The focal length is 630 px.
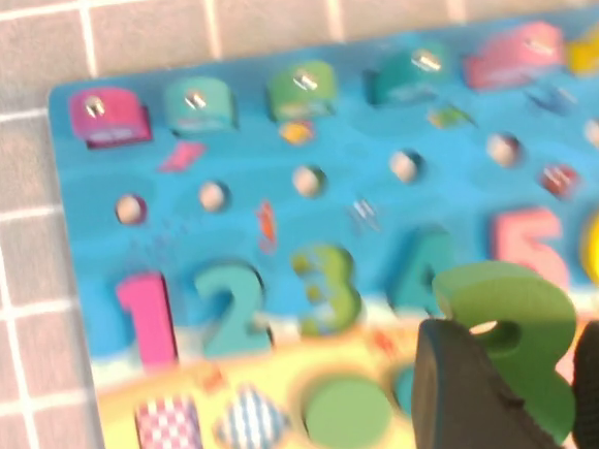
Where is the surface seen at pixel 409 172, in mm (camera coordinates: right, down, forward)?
(44, -21, 253)

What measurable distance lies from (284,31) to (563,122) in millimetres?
119

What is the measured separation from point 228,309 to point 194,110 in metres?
0.08

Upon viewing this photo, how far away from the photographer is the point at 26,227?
0.27 m

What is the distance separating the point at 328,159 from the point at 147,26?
0.314 ft

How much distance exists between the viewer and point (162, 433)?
0.813ft

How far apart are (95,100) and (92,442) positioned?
0.449 feet

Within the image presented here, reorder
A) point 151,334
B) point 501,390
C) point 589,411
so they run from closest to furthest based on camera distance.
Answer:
1. point 501,390
2. point 589,411
3. point 151,334

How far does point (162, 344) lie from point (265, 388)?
45mm

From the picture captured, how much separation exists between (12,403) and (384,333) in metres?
0.16

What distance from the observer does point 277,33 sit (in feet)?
0.86

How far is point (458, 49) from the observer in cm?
25.5

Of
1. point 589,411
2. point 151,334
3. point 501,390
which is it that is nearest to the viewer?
point 501,390

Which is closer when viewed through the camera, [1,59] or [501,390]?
[501,390]

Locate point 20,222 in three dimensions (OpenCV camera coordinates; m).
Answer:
(-0.120, -0.001, 0.270)

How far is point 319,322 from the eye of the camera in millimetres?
250

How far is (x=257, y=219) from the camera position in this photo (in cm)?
24.5

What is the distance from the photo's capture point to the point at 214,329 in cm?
24.6

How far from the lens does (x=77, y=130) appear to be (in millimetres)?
232

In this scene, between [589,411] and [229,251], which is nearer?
[589,411]

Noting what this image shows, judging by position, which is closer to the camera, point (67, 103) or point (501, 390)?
point (501, 390)

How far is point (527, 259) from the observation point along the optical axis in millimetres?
255

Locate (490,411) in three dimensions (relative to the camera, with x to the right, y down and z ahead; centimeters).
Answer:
(2.4, 2.4, 8.0)
